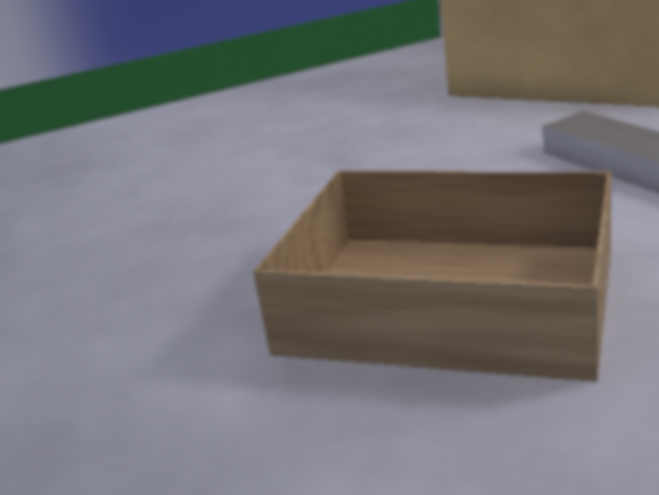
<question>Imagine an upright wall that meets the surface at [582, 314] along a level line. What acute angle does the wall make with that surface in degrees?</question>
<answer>0 deg.</answer>
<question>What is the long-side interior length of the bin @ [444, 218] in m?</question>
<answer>0.12 metres.</answer>
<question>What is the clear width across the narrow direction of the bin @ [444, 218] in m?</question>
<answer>0.09 metres.</answer>
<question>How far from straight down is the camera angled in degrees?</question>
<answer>63 deg.</answer>
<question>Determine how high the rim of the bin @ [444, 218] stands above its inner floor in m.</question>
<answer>0.04 metres.</answer>
